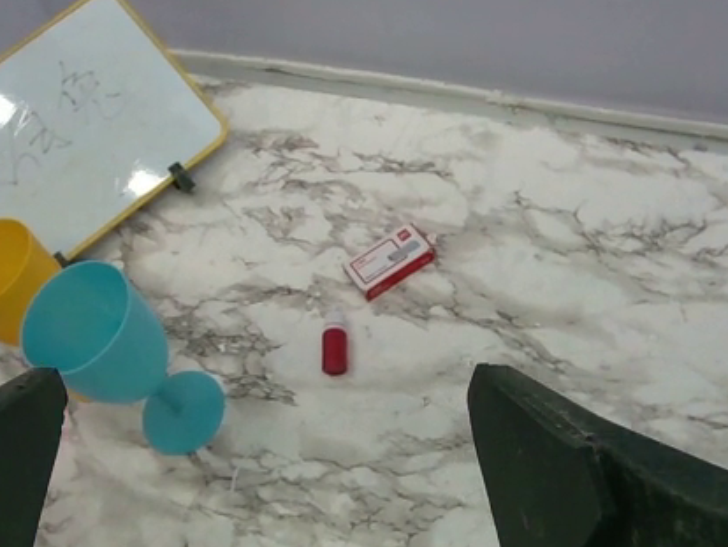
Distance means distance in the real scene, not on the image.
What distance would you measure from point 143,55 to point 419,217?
335 mm

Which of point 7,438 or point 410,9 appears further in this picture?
point 410,9

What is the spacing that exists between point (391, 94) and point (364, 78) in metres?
0.04

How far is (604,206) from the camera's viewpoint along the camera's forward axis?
1.934 ft

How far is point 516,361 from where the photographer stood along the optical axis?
0.53 meters

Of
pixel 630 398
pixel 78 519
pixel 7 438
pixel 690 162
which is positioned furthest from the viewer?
pixel 690 162

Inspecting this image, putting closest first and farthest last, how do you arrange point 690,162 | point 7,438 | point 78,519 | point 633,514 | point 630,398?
point 633,514, point 7,438, point 630,398, point 78,519, point 690,162

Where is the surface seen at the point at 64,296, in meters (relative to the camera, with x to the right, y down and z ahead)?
(-0.207, 0.016, 0.461)

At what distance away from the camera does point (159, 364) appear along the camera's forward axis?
469mm

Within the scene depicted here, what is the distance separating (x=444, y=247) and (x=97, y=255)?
35.0 cm

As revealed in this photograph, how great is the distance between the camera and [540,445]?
111mm

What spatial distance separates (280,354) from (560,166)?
292mm

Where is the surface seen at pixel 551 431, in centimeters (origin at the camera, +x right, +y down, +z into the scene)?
(2.8, 2.4, 10.7)

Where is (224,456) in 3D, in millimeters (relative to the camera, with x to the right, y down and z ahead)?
(-111, 145, 536)

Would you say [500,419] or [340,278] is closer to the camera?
[500,419]

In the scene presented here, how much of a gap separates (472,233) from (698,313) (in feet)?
0.60

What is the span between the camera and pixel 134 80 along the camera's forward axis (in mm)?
694

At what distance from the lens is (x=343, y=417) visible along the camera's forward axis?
53.3 cm

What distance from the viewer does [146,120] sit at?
69.0cm

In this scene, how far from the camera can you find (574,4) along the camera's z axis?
586mm

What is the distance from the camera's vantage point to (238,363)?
58.1cm

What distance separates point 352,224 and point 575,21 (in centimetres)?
25.2

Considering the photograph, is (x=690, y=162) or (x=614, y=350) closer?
(x=614, y=350)
